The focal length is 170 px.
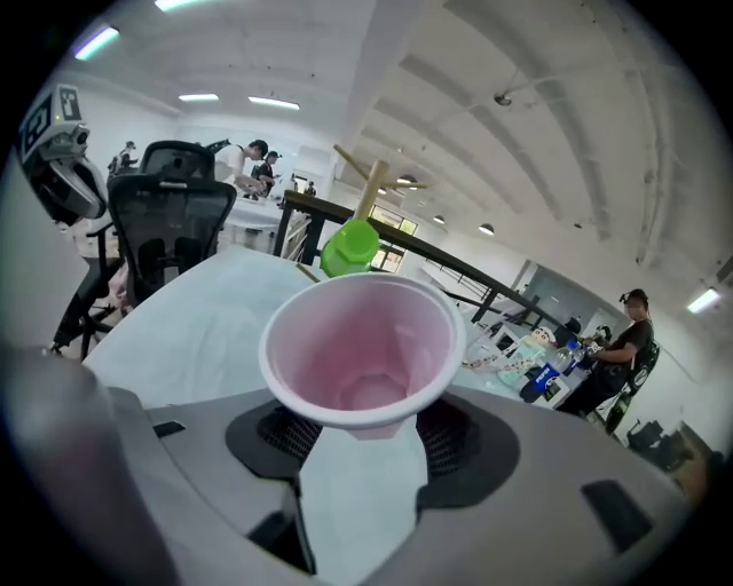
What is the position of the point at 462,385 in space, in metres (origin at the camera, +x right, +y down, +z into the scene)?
(0.238, 0.241, 0.397)

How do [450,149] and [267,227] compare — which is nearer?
[267,227]

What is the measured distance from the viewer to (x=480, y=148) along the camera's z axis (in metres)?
2.912

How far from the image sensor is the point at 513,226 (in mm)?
4627

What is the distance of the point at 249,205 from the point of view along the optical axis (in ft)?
4.740

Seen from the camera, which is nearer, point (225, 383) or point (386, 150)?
point (225, 383)

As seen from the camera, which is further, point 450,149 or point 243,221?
point 450,149

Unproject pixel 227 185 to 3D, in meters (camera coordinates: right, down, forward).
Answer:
(-0.582, -0.436, 0.506)

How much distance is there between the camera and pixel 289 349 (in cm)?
8.2

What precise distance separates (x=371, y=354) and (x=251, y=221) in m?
1.704

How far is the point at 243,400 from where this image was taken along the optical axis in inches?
2.45

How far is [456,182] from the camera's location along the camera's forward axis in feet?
15.255

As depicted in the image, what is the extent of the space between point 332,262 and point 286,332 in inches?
5.23

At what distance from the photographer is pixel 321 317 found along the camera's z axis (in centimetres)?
10.1

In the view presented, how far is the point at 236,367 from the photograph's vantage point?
0.729ft

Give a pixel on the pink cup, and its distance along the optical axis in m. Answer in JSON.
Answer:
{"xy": [360, 342], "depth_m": 0.114}

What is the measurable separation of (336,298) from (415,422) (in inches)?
11.65

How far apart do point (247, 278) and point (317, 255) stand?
17.44 inches
